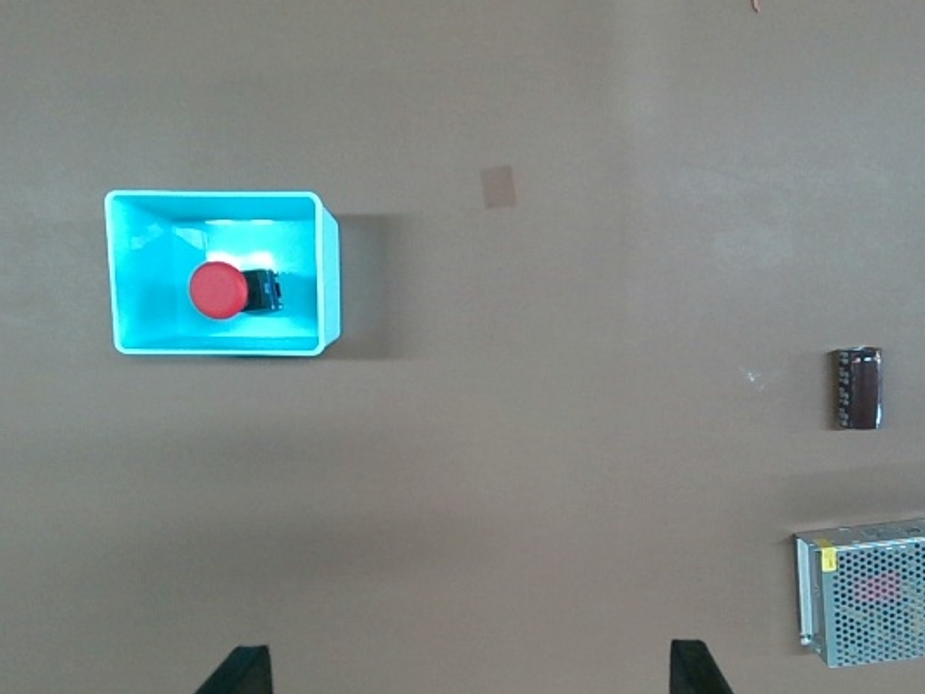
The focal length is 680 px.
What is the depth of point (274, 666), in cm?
56.5
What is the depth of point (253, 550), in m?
0.551
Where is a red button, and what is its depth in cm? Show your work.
Pixel: (220, 286)
Opposite edges: (190, 290), (248, 290)
Apparent span = 248 - 190 = 58 px
Real span ≈ 3.7 cm
Distance = focal length · real span / apparent span = 680 · 3.7 / 58 = 43.4 cm
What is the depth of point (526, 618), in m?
0.560
